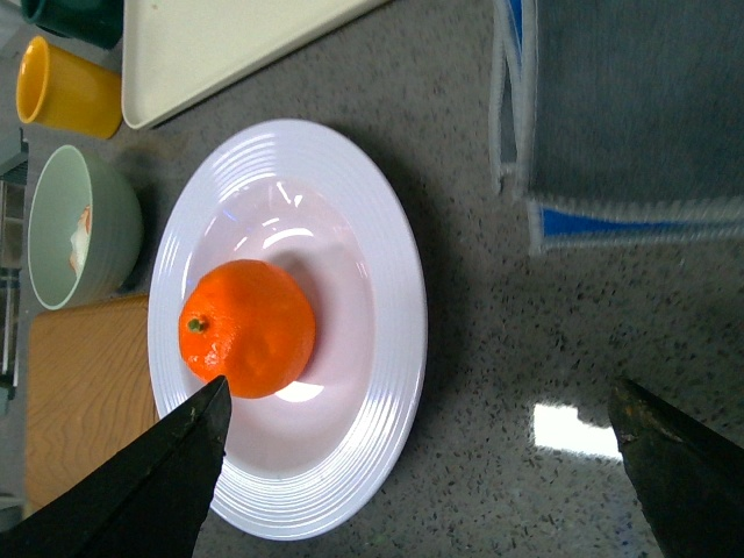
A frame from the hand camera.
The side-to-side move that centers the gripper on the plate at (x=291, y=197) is 2.1 inches left.
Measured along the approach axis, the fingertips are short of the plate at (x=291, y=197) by 6.9 inches.
